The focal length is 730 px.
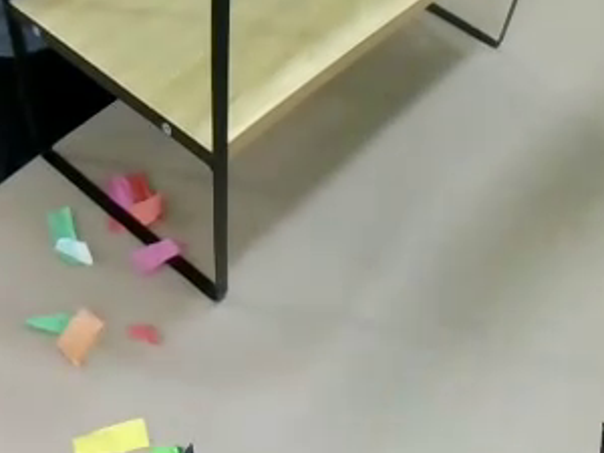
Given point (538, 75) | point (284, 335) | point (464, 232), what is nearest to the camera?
point (284, 335)

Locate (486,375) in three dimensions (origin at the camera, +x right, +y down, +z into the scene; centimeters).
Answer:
(13.1, 10.7, 50.5)

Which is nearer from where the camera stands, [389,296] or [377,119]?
[389,296]

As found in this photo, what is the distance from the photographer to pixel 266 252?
1.804ft

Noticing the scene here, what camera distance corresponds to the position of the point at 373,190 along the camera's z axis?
0.592m

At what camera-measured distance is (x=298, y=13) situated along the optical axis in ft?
1.528

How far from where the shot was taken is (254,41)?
17.55 inches

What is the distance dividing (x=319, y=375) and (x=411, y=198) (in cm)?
17.5

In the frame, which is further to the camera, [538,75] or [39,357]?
[538,75]

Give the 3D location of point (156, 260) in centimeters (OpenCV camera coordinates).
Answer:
(-10.8, 2.5, 53.3)

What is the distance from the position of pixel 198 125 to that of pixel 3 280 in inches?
8.72

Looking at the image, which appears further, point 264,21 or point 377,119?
point 377,119

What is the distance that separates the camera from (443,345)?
516mm

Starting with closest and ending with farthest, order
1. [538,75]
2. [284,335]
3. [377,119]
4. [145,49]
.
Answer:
[145,49]
[284,335]
[377,119]
[538,75]

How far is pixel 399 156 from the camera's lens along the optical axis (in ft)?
2.022

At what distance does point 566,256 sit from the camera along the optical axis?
57.0cm

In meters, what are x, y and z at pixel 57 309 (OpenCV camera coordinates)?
(-0.177, 0.059, 0.506)

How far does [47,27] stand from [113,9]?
4.5cm

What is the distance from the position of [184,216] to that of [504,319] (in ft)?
0.843

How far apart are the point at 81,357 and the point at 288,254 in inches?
6.74

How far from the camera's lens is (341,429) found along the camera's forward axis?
0.474 m

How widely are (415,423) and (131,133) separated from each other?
1.087ft

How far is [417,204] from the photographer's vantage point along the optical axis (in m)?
0.588
